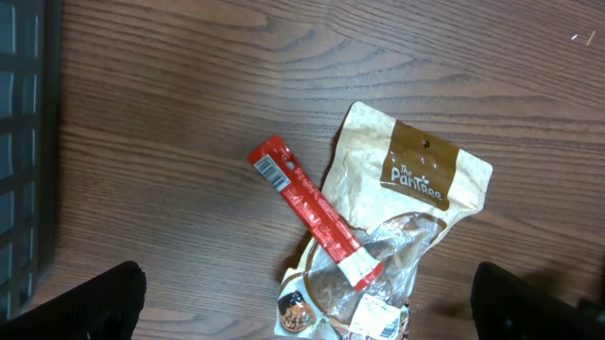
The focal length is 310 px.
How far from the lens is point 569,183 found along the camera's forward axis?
0.313m

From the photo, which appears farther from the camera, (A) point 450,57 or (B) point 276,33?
(A) point 450,57

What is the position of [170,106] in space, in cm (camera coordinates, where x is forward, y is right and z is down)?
(25.0, -10.9, -5.3)

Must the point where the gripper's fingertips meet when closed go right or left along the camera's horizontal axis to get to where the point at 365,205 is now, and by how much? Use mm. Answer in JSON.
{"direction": "right", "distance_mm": 53}

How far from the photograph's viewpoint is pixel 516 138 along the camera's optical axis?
294mm

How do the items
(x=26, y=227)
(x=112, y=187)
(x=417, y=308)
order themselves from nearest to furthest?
(x=26, y=227), (x=112, y=187), (x=417, y=308)

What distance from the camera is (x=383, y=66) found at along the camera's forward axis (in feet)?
0.863

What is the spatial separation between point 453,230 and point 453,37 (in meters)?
0.184

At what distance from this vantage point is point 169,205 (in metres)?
0.269

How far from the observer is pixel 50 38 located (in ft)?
0.698

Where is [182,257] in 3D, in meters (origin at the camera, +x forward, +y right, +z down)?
(0.282, -0.112, 0.080)

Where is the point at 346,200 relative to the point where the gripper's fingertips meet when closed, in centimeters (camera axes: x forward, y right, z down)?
(17.0, 3.7, -0.8)

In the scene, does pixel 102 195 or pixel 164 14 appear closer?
pixel 164 14

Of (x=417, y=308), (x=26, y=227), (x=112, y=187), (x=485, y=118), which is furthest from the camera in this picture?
(x=417, y=308)

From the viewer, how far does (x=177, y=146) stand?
25.9cm

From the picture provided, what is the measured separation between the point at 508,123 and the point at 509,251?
13.9 cm

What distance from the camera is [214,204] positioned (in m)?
0.274

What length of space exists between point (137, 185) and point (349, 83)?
0.662 feet

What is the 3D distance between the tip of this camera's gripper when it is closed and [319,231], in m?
0.176

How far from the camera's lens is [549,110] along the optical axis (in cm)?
29.1

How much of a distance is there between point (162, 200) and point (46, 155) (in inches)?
3.48

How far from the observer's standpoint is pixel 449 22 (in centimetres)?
26.1

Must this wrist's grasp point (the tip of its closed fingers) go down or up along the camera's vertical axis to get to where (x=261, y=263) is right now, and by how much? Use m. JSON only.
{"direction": "down", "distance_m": 0.054}

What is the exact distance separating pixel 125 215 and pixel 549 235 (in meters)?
0.425

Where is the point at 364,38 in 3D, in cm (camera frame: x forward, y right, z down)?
(25.6, 5.0, -11.1)

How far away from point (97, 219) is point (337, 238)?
0.689 ft

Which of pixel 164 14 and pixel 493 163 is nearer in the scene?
pixel 164 14
